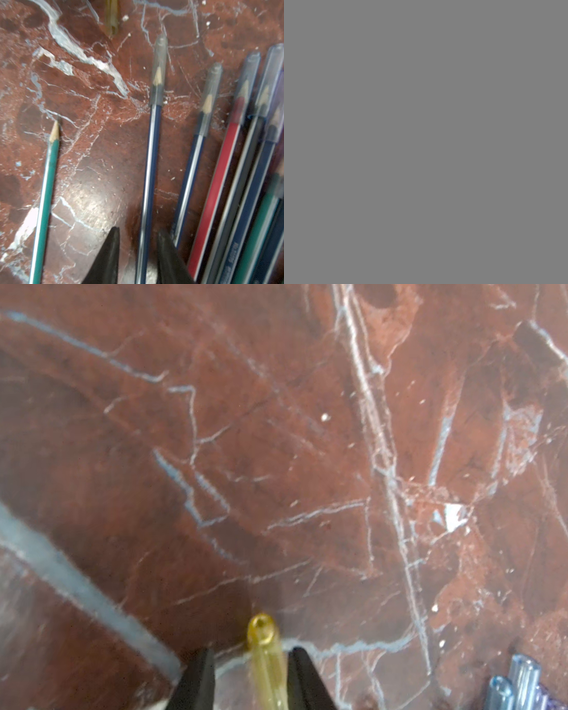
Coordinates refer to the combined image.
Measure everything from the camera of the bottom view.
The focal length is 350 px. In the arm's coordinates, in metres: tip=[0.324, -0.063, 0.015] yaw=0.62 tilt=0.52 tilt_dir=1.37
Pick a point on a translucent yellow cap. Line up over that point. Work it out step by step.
Translucent yellow cap: at (268, 676)
Spot straight below the gripper: (241, 653)
Offset right in the image ≈ 0.009 m
Offset up in the image ≈ -0.009 m
Image right, in the arm's axes = (cos(yaw), sin(yaw)) = (cos(0.62), sin(0.62)) = (0.814, 0.581)
Image up, in the arm's axes = (-sin(yaw), cos(yaw)) = (-0.581, 0.814)
Move = offset right × image right + offset up × image up = 0.009 × (0.814, 0.581) + (-0.009) × (-0.581, 0.814) = (0.013, -0.002) m
New position = tip + move = (0.324, -0.063) + (0.013, -0.002) = (0.337, -0.065) m
Length of the move = √(0.013² + (-0.002)²) = 0.013 m
Lined up before the move (within 0.02 m)? 0.013 < 0.02, so yes
